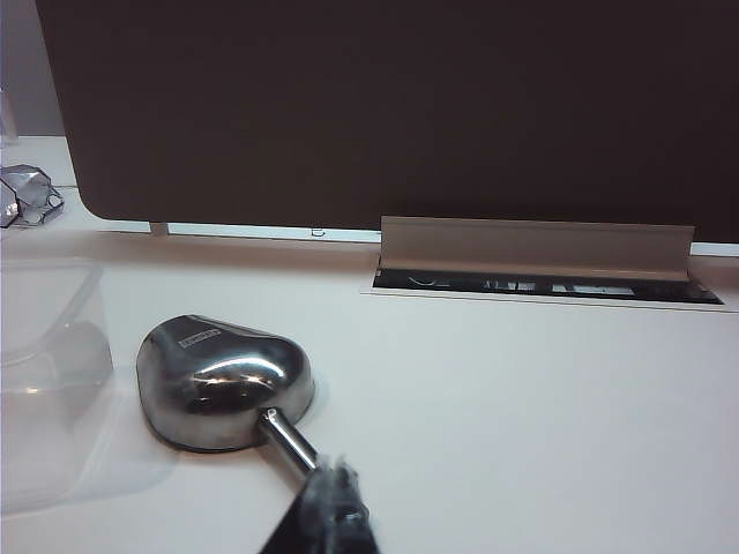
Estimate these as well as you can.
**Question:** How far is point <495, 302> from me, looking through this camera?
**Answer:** I'd estimate 55.6 cm.

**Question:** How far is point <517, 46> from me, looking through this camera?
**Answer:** I'd estimate 56.2 cm.

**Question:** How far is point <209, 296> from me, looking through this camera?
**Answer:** I'd estimate 56.6 cm.

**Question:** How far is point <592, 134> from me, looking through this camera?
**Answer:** I'd estimate 59.5 cm.

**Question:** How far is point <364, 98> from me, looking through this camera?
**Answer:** I'd estimate 60.7 cm.

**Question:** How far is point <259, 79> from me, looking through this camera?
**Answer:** I'd estimate 61.2 cm.

